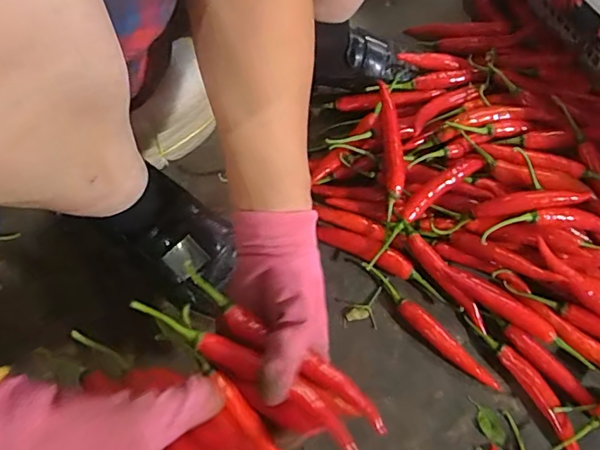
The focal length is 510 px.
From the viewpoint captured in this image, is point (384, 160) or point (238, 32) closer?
point (238, 32)

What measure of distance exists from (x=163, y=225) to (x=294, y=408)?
0.218 metres

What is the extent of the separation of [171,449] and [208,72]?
0.786 ft

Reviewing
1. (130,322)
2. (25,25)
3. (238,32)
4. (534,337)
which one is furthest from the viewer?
(130,322)

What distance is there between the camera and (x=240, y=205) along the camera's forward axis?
1.242 ft

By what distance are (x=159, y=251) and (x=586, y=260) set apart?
0.417m

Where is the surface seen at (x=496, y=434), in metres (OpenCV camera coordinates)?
(0.183, 0.194, 0.460)

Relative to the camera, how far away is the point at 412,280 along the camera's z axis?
0.515m

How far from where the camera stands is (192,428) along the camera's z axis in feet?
1.020

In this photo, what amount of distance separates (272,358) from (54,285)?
1.058ft

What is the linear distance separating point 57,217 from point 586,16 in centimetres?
59.4

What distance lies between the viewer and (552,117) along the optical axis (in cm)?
53.0

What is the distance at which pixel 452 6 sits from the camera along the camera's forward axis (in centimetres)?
69.1

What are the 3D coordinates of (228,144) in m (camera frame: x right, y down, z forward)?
(-0.049, -0.057, 0.367)

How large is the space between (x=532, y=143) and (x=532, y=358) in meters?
0.219

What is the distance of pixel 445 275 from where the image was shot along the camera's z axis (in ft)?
1.604

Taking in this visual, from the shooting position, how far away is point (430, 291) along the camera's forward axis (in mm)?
510

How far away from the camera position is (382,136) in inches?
20.99

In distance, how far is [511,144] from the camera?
506 millimetres

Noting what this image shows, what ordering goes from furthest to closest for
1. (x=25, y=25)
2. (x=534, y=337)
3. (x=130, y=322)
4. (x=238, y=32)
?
(x=130, y=322)
(x=534, y=337)
(x=238, y=32)
(x=25, y=25)

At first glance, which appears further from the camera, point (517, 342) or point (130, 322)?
point (130, 322)

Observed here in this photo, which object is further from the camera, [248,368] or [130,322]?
[130,322]

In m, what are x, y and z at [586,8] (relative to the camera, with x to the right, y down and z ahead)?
(0.294, -0.222, 0.501)
